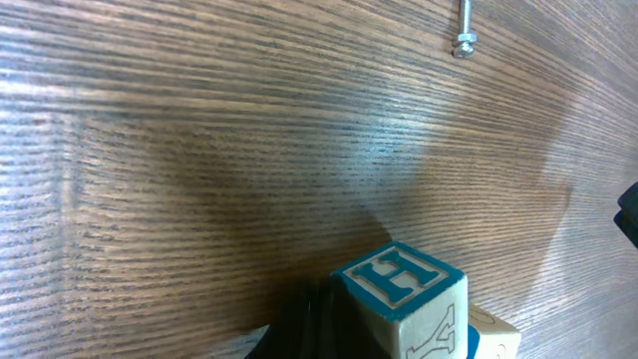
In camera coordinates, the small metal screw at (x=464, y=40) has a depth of 11.2 centimetres.
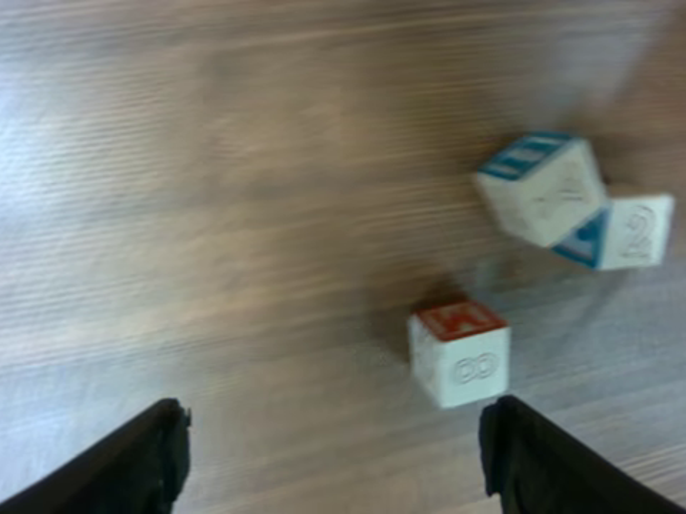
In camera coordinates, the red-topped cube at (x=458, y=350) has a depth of 17.9 centimetres.
